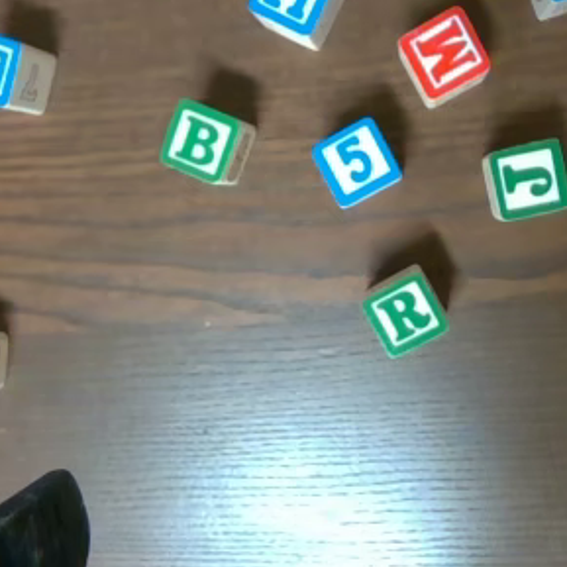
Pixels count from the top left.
Q: how far away is the blue block at (356, 161) from the blue-lettered cube at (2, 69)
Tell me briefly.
A: Close to 165 millimeters.
Q: How wide should I open the fingers to get around the blue block at (356, 161)? Tell me briefly.
A: About 30 millimeters across.
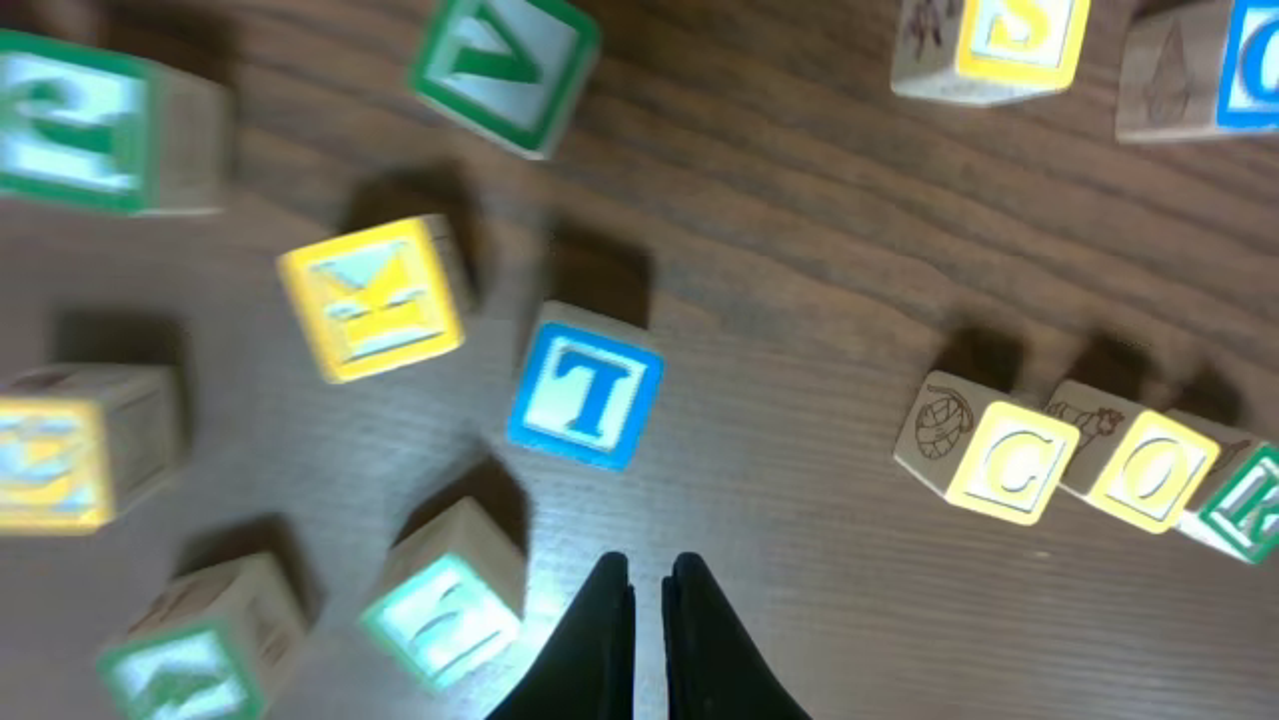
Q: how far away is the green block at (504, 63) from the green-lettered cube at (112, 121)
Tell me briefly.
A: Close to 77 millimeters.
Q: How wide should I open the fingers to get around the yellow block at (366, 281)? Tell me briefly.
A: About 32 millimeters across.
